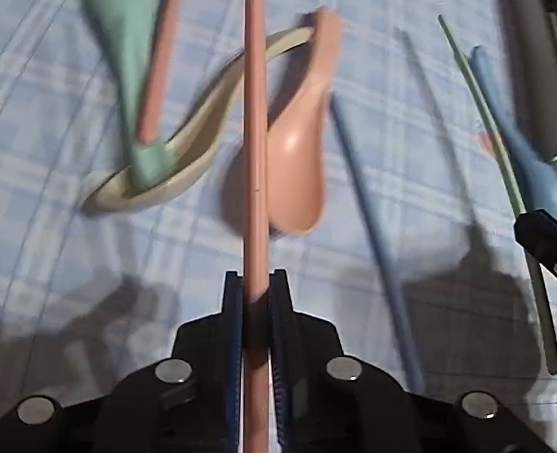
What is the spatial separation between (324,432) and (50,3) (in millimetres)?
233

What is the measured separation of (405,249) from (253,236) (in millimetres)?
129

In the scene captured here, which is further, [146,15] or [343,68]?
[343,68]

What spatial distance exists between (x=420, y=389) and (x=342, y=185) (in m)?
0.110

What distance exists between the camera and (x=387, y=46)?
0.260 m

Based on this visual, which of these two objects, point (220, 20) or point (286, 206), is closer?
point (286, 206)

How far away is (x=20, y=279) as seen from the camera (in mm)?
155

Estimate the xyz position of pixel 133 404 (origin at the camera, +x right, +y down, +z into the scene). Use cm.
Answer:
(-2.3, 2.9, 6.4)

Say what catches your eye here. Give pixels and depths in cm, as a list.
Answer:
- pink chopstick (256,121): 11.9 cm

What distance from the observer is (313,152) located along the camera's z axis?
8.06 inches

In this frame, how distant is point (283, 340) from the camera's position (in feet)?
0.274

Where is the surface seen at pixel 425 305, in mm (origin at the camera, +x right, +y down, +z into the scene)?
(76, 42, 216)

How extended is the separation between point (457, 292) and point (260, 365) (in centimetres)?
16.1

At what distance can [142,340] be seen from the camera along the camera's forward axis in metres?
0.167

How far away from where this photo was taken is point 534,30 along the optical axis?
0.305m

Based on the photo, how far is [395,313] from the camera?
8.18 inches

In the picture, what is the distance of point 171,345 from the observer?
0.558ft

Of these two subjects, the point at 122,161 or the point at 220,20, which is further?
the point at 220,20
